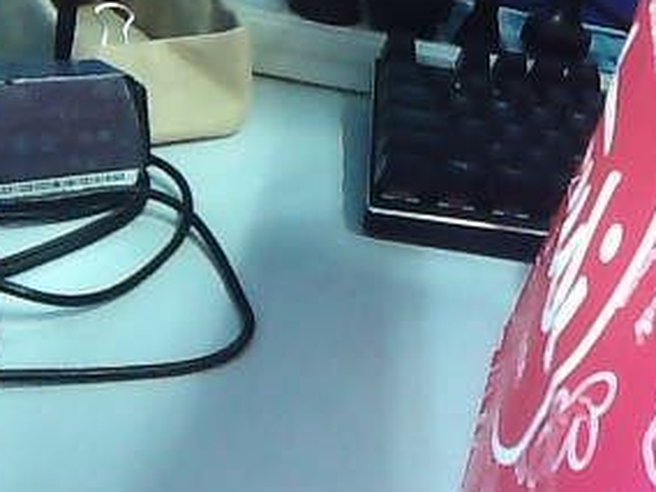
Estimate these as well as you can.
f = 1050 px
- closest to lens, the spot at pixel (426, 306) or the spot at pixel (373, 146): The spot at pixel (426, 306)
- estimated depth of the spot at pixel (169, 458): 32 centimetres
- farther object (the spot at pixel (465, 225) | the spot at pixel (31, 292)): The spot at pixel (465, 225)
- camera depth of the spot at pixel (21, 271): 38 centimetres
